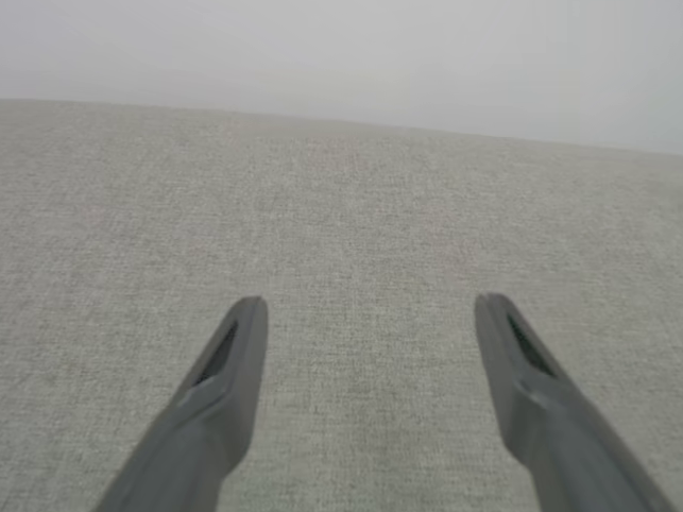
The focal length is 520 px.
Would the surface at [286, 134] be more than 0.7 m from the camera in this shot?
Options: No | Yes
No

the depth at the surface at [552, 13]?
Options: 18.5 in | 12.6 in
18.5 in

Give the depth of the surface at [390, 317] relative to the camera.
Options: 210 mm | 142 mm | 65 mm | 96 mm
210 mm

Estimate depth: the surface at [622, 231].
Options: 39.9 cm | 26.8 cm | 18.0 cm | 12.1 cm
26.8 cm

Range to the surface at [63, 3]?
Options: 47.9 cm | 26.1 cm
47.9 cm

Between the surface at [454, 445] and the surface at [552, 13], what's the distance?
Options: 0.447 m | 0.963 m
0.447 m

